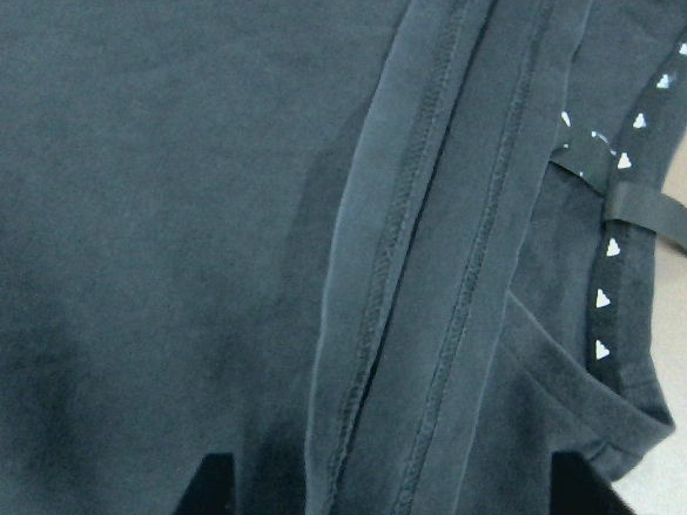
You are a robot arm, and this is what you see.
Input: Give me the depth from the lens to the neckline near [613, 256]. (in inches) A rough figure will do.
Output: Measured from the camera, the neckline near [613, 256] is 8 in away.
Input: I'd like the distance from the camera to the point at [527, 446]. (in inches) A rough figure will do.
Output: The distance from the camera to the point at [527, 446] is 7 in.
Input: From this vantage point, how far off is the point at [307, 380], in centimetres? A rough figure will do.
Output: Along the camera's viewing axis, the point at [307, 380] is 17 cm out.
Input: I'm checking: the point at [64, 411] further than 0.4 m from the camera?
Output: No
